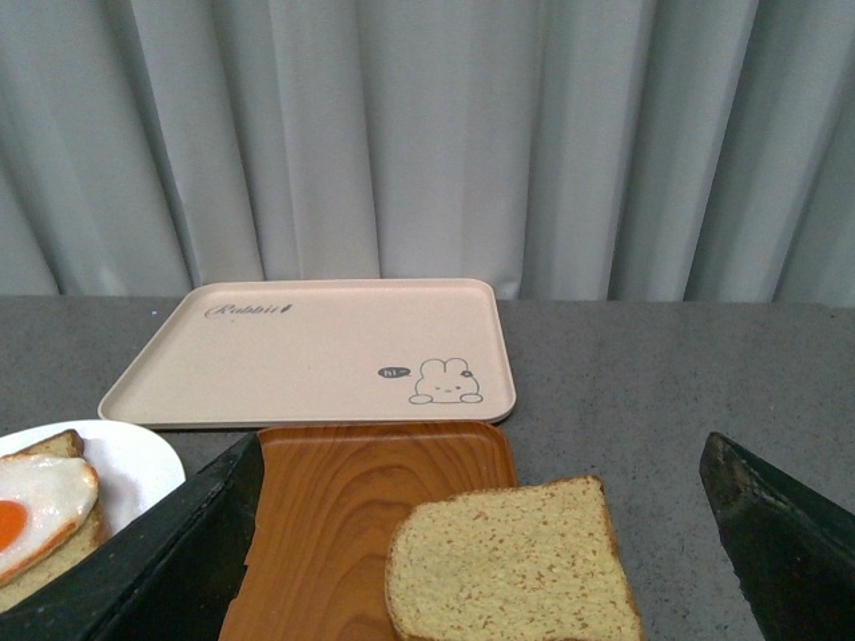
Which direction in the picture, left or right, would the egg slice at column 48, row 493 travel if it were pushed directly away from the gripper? left
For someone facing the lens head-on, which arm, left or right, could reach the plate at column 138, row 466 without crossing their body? right
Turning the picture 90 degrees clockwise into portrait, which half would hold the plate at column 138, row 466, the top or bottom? top
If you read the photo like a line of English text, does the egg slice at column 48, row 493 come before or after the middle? before
